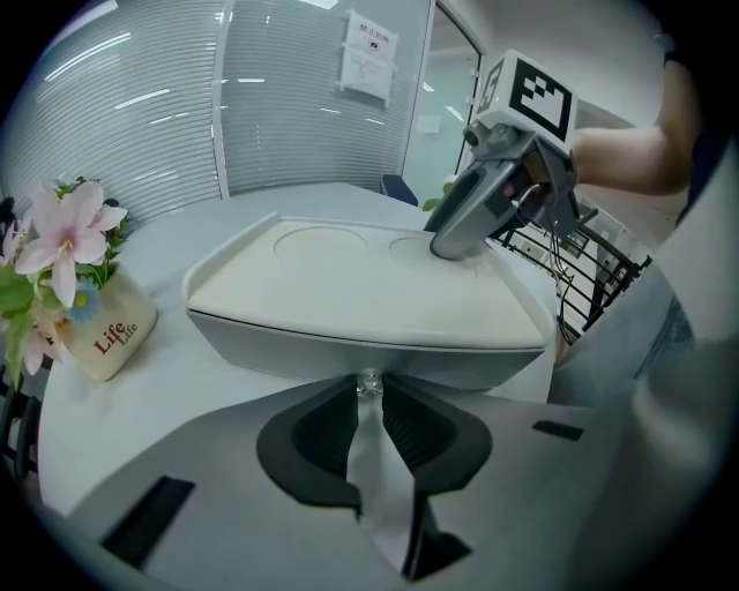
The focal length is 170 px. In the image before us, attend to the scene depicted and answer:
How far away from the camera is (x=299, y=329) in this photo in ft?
0.32

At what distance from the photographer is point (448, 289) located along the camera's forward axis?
0.426 ft

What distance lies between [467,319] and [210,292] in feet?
0.56

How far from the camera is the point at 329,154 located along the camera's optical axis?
28.64 inches

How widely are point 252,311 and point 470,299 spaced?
15.2 cm

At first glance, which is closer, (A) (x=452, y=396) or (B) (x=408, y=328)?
(A) (x=452, y=396)

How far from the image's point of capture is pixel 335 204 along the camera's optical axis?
0.48 metres

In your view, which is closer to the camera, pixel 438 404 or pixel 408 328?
pixel 438 404

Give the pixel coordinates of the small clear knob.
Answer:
(367, 380)

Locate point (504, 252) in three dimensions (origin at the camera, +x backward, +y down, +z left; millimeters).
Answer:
(-387, -107, -359)

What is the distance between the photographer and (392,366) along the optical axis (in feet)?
0.37

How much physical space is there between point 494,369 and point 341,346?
12.4 centimetres

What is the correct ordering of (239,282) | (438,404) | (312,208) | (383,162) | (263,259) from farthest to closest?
(383,162)
(312,208)
(263,259)
(239,282)
(438,404)

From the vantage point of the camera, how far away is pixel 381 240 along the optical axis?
158mm

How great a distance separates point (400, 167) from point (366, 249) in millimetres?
1265

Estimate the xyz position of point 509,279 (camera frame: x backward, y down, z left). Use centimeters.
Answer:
(-13.5, -1.2, -13.0)

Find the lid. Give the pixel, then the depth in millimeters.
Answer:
(359, 290), 121 millimeters

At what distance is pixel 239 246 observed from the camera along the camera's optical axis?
12.2cm

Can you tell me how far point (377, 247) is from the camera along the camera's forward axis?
154 mm
